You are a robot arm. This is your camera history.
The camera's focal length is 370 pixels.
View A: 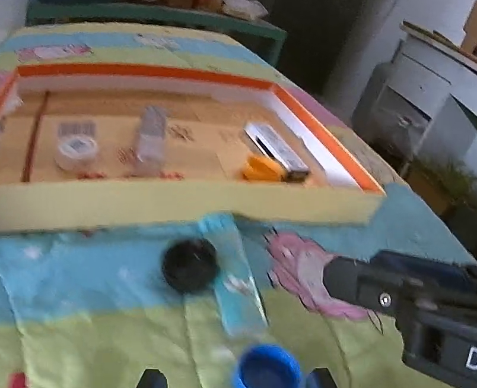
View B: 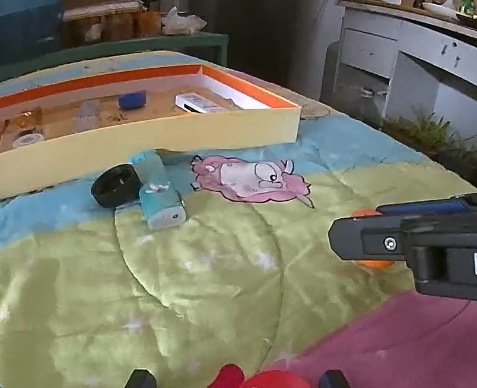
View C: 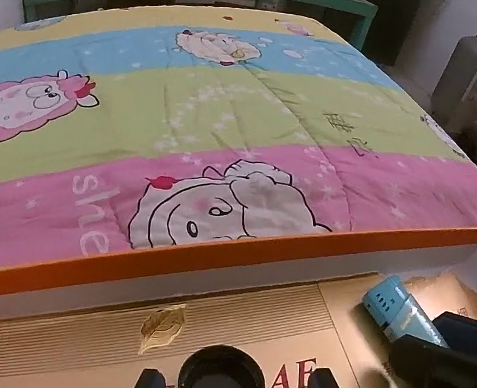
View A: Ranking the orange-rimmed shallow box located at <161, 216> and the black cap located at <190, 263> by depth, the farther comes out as the orange-rimmed shallow box.
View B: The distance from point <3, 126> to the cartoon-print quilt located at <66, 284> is 31.0 cm.
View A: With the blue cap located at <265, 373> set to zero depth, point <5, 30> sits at 40.8 cm.
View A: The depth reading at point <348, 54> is 231.7 cm.
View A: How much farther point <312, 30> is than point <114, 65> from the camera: 176.1 cm.
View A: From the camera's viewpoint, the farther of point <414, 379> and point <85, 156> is point <85, 156>.
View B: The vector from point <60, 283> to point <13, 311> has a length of 2.7 cm.
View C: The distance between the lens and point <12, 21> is 52.0 cm.
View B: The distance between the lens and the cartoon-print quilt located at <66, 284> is 15.3 cm.
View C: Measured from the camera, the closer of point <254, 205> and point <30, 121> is point <254, 205>.
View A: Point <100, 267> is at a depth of 17.9 cm.
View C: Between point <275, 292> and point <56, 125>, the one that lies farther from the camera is point <56, 125>.
